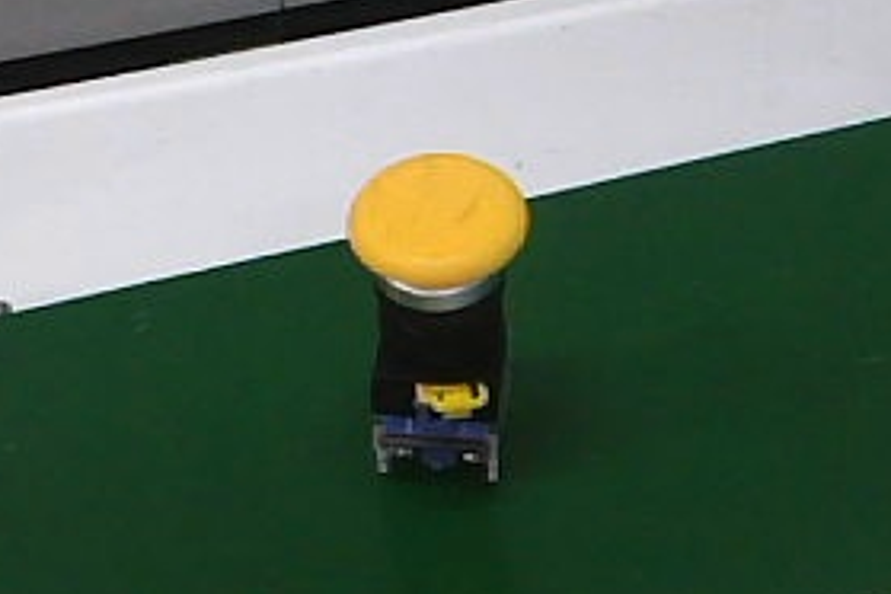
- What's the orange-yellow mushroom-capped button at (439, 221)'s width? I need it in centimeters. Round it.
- 4 cm
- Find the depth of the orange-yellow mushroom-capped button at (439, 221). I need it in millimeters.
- 321 mm
